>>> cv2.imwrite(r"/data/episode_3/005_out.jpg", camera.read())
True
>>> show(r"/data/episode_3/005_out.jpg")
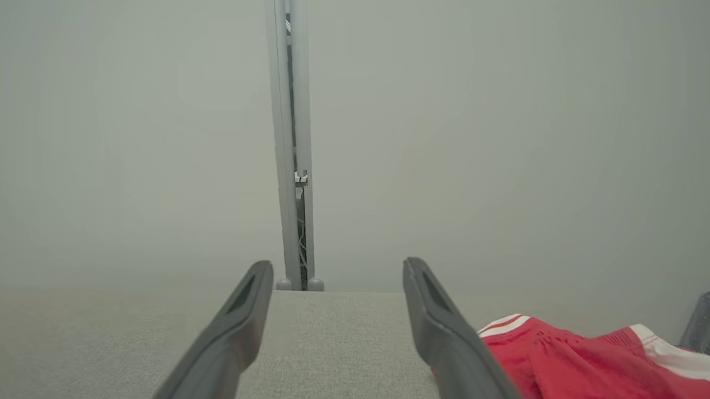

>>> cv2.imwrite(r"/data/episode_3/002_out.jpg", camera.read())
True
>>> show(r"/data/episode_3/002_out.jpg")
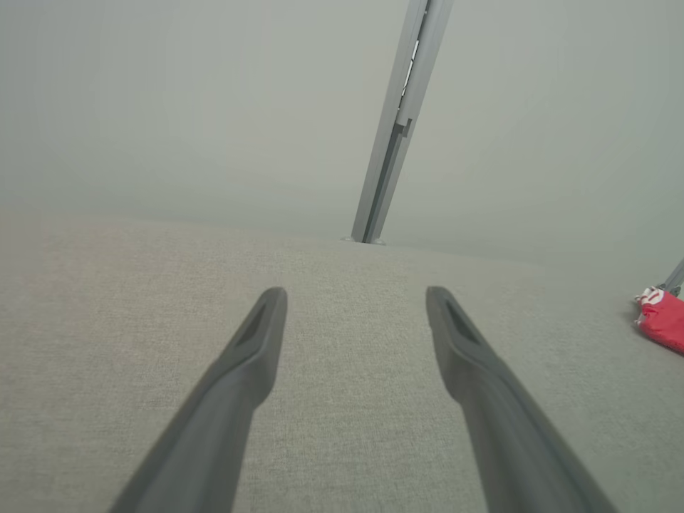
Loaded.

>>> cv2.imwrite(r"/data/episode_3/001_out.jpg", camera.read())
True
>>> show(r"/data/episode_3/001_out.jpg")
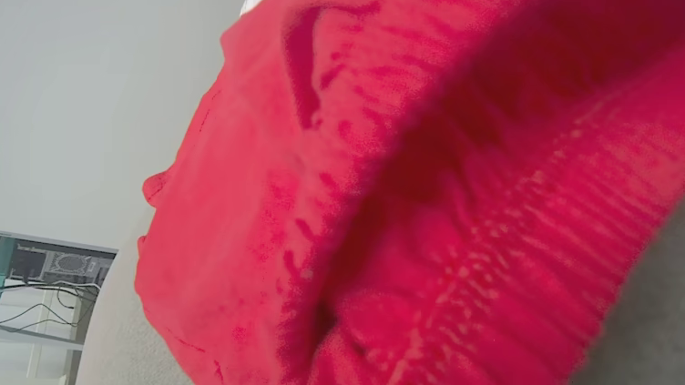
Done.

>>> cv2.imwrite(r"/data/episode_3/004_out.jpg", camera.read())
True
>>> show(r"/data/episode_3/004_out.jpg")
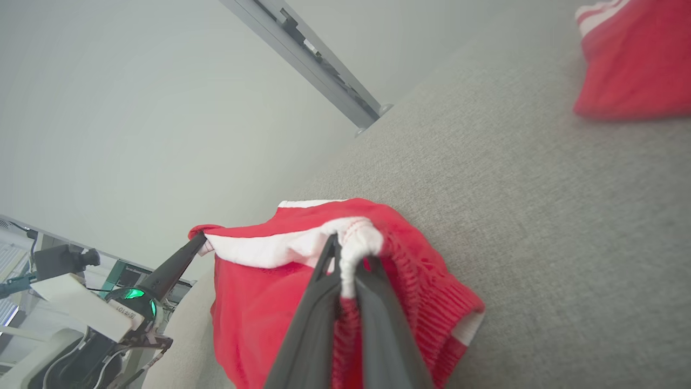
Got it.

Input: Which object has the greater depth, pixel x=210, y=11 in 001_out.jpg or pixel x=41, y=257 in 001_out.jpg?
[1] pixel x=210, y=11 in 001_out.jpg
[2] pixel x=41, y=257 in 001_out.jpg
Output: [2]
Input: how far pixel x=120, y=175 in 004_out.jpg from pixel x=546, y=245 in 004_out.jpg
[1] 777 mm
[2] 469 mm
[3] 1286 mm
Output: [1]
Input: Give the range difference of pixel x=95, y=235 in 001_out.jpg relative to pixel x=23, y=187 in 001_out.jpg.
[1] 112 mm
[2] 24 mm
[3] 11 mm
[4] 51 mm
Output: [1]
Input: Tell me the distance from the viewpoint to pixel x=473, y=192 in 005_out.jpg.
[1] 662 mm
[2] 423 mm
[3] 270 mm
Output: [1]
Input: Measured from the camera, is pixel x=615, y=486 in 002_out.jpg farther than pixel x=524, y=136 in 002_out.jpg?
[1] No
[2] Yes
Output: [1]
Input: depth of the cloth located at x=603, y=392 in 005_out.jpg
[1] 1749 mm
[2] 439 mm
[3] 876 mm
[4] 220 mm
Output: [4]
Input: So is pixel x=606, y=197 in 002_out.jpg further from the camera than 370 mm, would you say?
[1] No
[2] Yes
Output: [2]
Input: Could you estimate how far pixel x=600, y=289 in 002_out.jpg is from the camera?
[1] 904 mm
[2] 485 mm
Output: [2]
